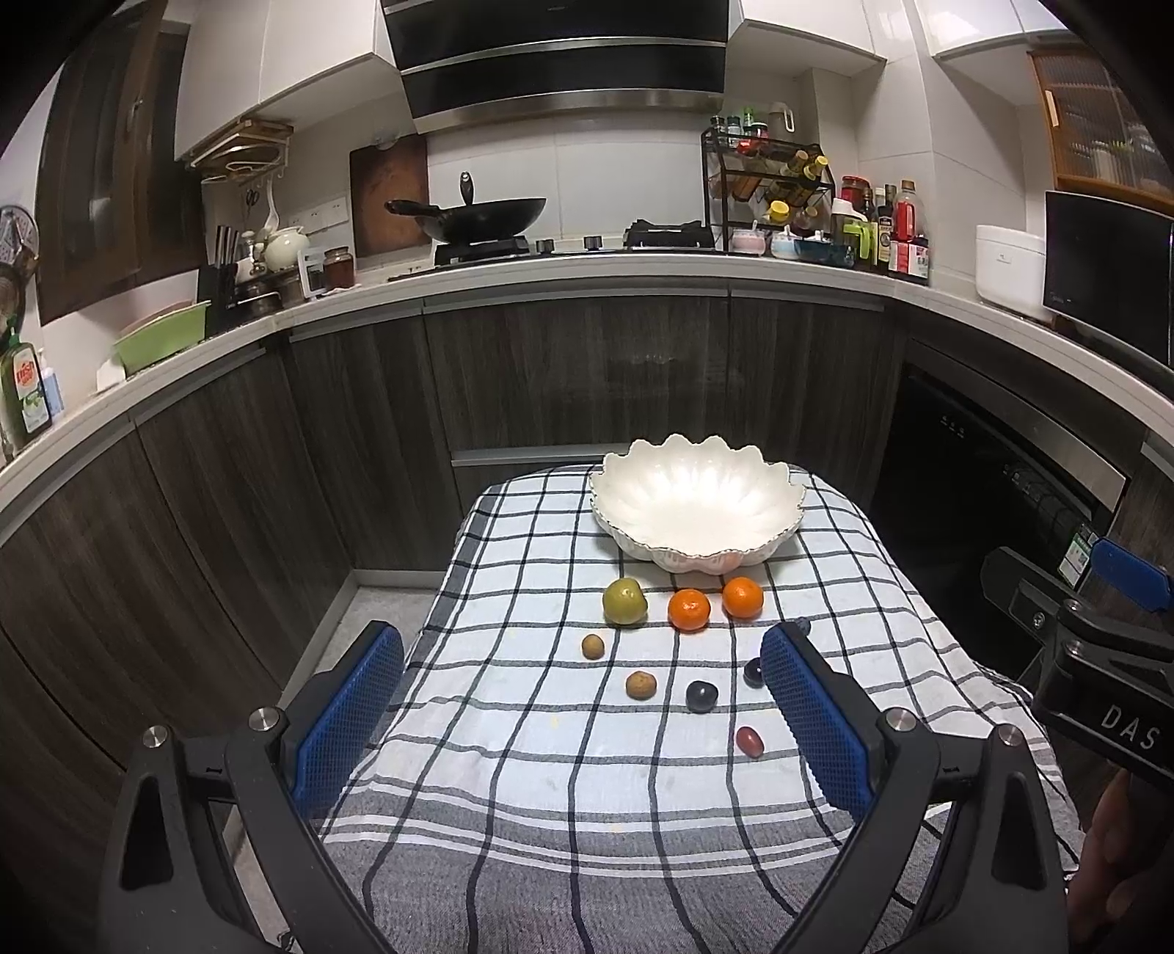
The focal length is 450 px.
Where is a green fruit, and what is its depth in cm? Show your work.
Location: (624, 600)
Edges: (625, 577), (625, 627)
Size in pixels = 627 - 577 = 50 px
True size ~ 5.2 cm
Depth = focal length * true size / size in pixels = 450 * 5.2 / 50 = 46.8 cm
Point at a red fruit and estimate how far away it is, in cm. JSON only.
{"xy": [749, 742], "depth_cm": 31.9}
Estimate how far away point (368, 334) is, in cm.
81.1
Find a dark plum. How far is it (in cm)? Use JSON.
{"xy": [701, 696], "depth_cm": 35.9}
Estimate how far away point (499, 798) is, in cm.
29.8
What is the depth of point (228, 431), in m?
0.679
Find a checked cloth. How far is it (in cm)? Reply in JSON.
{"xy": [514, 778], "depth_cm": 31.5}
